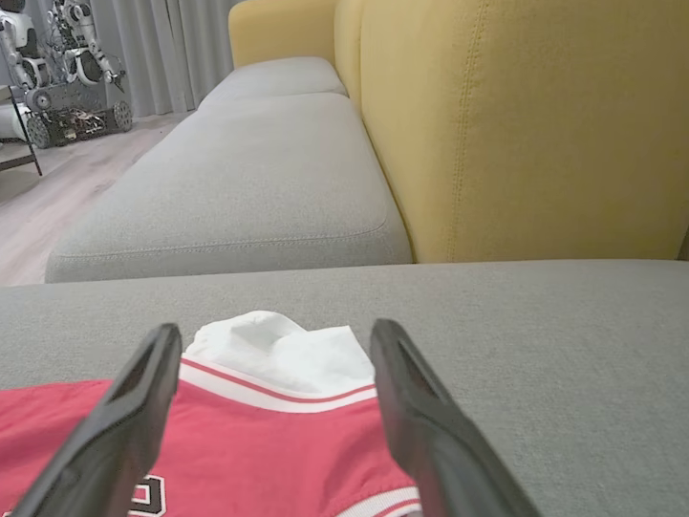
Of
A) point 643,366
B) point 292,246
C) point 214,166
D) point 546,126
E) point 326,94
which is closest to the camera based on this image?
point 643,366

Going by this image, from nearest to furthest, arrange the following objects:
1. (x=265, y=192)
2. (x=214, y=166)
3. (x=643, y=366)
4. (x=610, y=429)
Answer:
(x=610, y=429), (x=643, y=366), (x=265, y=192), (x=214, y=166)

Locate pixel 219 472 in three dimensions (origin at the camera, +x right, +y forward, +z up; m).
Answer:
(-0.070, 0.250, -0.121)

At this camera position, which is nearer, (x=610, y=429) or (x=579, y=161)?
(x=610, y=429)

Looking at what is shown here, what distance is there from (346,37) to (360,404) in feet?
6.19

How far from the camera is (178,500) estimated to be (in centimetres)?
23.9

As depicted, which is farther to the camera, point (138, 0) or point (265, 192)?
point (138, 0)

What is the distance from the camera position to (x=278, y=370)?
31.2 centimetres

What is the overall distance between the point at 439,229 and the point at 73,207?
175.8cm

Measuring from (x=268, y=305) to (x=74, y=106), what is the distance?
333.1 cm

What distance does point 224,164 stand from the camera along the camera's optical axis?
0.86 m

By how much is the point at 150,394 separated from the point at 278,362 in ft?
0.79

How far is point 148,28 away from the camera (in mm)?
3402

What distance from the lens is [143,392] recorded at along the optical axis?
0.263ft

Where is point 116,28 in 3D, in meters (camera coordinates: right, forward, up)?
(-1.682, 3.385, 1.710)

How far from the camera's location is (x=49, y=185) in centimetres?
216.8

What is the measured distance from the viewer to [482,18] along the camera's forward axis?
529 mm

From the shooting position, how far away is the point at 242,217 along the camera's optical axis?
69.3cm

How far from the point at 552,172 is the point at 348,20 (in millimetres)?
1525

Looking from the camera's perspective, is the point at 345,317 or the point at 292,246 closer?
the point at 345,317

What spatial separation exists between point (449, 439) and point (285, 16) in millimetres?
2946

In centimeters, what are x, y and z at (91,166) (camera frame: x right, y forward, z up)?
(-136.0, 240.6, 50.2)

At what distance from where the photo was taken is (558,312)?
0.40 metres
